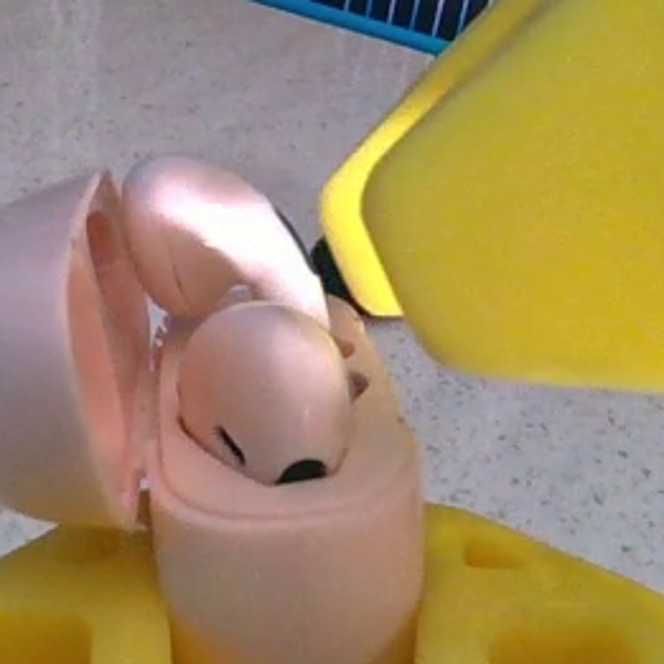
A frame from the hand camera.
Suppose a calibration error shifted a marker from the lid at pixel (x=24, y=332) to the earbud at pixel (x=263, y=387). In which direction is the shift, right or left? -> right
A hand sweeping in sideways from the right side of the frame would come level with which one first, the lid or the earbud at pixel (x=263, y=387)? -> the earbud
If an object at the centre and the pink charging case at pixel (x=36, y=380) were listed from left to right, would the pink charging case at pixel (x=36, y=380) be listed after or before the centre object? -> before
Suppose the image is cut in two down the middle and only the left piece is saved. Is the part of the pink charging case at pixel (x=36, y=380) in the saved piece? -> yes
